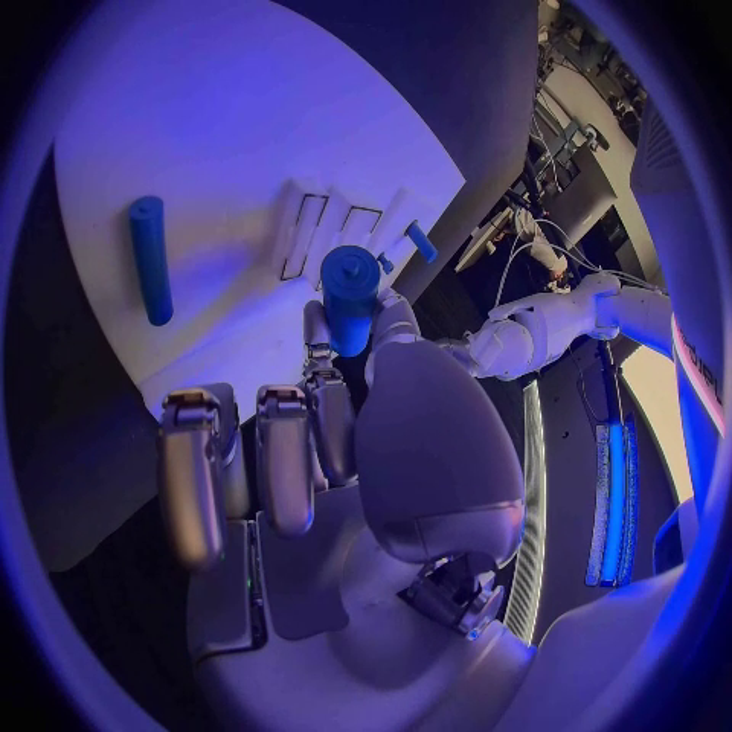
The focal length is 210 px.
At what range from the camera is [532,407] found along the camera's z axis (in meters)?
2.53

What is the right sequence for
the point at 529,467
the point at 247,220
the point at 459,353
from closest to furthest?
the point at 247,220, the point at 459,353, the point at 529,467

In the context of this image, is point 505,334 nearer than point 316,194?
No

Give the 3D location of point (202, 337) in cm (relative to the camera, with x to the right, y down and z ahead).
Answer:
(-11.3, -1.6, 12.1)

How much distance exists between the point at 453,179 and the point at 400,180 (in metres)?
0.12

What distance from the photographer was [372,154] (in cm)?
11.1

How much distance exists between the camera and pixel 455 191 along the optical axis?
243 millimetres

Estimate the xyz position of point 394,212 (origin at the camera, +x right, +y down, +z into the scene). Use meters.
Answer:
(0.034, -0.122, 0.182)

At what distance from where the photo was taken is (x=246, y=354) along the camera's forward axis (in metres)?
0.18

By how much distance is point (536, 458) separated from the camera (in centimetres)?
202.8

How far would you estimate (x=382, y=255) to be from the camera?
226 millimetres

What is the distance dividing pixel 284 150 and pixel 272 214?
3.1 cm

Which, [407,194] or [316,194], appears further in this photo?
[407,194]

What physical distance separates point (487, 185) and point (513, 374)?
314 mm

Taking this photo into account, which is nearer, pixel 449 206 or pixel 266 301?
pixel 266 301

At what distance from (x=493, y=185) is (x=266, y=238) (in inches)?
19.84

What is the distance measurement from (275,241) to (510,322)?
1.148 feet

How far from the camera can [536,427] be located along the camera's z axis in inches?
90.55

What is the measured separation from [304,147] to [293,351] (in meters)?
0.21

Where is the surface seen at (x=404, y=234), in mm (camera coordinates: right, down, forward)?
(55, -131, 233)

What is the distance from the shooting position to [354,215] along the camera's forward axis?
4.82 inches

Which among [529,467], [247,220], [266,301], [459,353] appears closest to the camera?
[247,220]

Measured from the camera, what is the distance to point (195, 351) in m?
0.12
